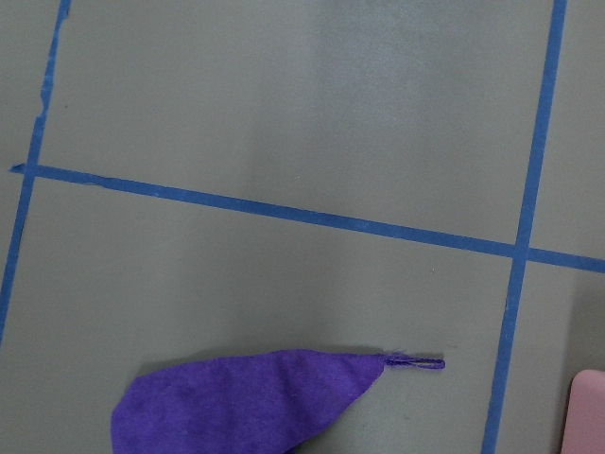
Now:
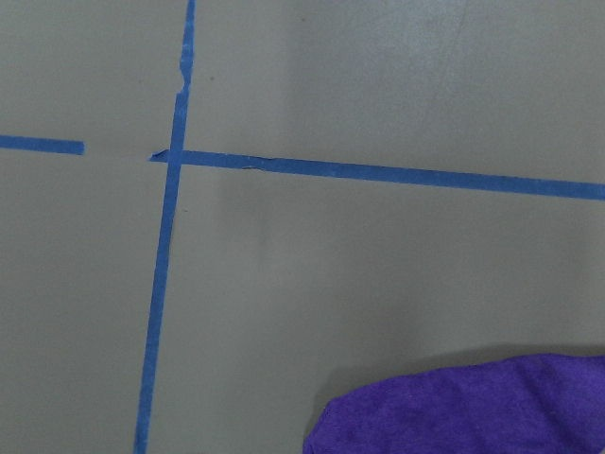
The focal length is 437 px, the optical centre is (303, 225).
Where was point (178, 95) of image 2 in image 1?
[37, 118]
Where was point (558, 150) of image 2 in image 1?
[329, 190]
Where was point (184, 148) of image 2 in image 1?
[38, 163]
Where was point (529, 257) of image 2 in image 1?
[301, 273]
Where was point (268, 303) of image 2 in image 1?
[96, 296]
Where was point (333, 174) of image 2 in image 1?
[156, 195]
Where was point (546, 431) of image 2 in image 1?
[281, 408]
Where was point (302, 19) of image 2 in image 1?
[143, 65]
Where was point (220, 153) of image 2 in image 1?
[67, 170]
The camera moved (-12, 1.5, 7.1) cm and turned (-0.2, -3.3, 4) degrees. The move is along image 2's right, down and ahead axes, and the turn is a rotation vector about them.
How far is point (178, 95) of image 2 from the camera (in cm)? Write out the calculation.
Match in image 1: (37, 118)
Lens distortion: small
Corrected for the turn = (37, 118) rotated by (0.2, 3.3, -4) degrees = (64, 137)
Shift in x = 64 − 178 = -114 px
Pixels from centre = 64 − 303 = -239 px
Depth = (focal length × move right − pixels from centre × move ahead) / shift = (437 × (-12) − (-239) × 7.1) / (-114) = (-5244 − (-1696.9)) / (-114) = -3547.1 / (-114) = 31.1 cm
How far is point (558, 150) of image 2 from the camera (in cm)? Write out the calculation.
Match in image 1: (329, 190)
Lens distortion: small
Corrected for the turn = (329, 190) rotated by (0.2, 3.3, -4) degrees = (352, 186)
Shift in x = 352 − 558 = -206 px
Pixels from centre = 352 − 303 = 49 px
Depth = (focal length × move right − pixels from centre × move ahead) / shift = (437 × (-12) − 49 × 7.1) / (-206) = (-5244 − 347.9) / (-206) = -5591.9 / (-206) = 27.1 cm
